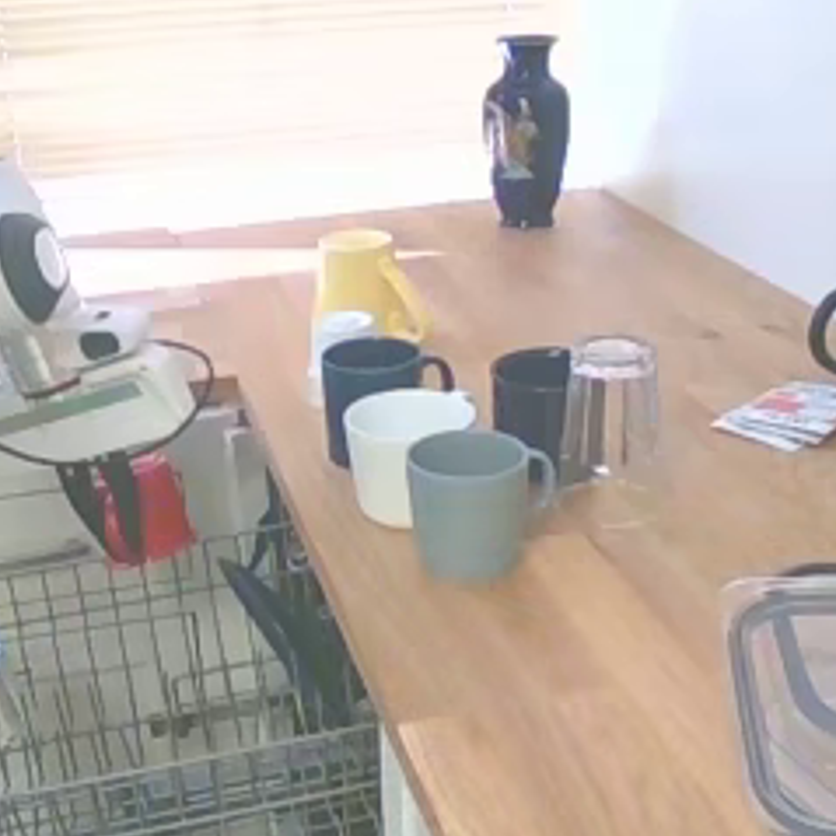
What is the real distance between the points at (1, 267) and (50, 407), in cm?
18.5
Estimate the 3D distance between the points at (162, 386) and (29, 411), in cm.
12.0
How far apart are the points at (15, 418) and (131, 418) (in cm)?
10.1
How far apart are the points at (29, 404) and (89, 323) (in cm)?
9.1
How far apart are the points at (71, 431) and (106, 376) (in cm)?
6.2
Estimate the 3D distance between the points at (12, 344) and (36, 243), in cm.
11.2
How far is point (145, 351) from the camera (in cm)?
111.1
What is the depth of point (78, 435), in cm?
113.7
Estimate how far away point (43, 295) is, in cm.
100.6
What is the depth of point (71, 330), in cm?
109.2
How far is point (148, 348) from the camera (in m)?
1.119
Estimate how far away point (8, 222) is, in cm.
99.4
